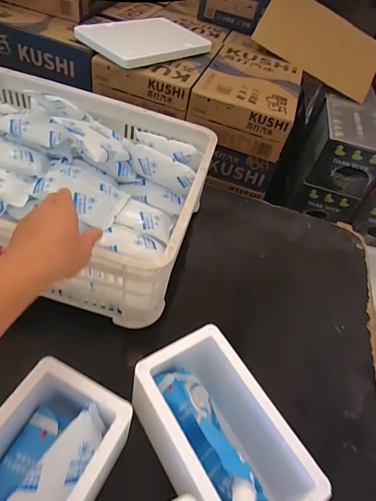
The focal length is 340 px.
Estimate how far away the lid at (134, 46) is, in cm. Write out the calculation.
Edges: (74, 28), (211, 48)
Actual size ~ 38.1 cm
Apparent size = sqrt((211 - 74)**2 + (48 - 28)**2) = 138 px
Depth = focal length * actual size / apparent size = 340 * 38.1 / 138 = 93.9 cm
